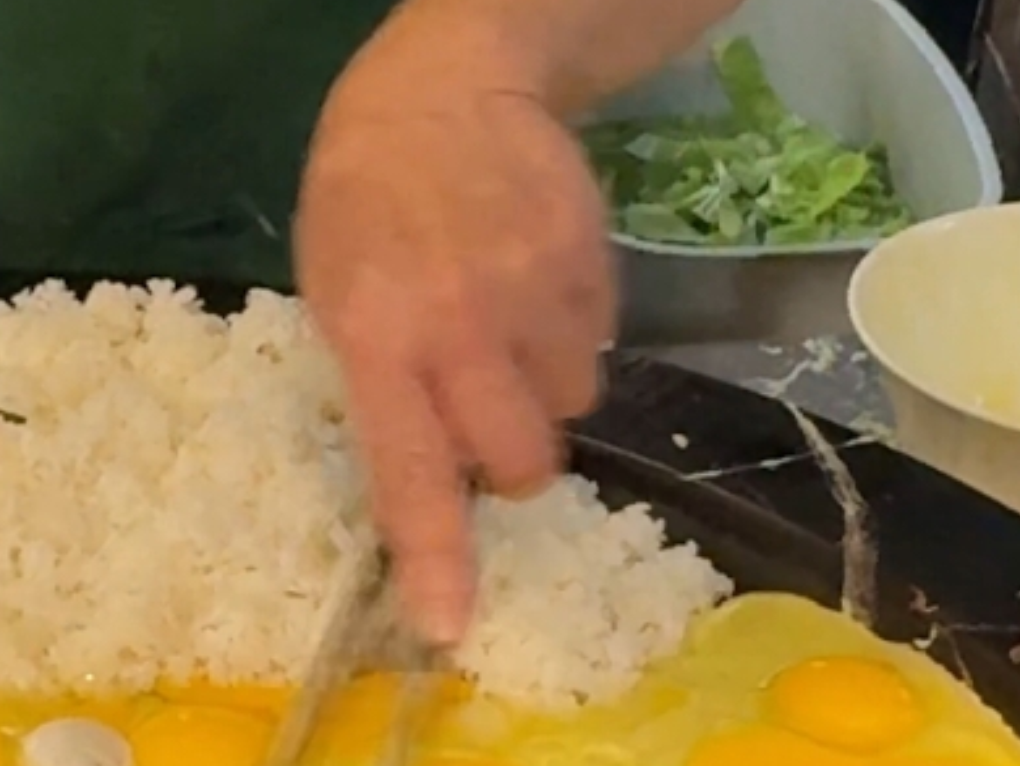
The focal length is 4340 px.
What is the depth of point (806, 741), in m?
1.125
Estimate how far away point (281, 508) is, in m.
1.178
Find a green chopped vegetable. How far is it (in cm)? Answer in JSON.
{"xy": [744, 173], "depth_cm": 168.7}
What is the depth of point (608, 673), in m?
1.146
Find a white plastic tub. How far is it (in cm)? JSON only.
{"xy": [851, 105], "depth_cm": 177.6}
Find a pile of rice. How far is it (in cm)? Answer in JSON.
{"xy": [53, 516], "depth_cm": 118.0}
